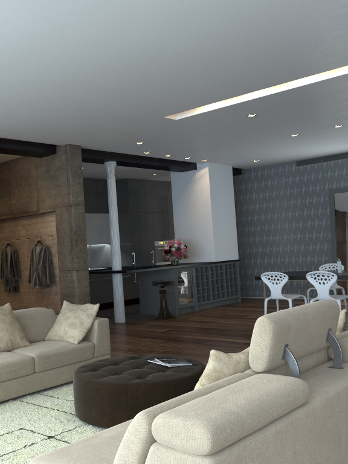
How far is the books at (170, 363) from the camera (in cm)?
426.7
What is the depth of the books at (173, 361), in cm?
427.3
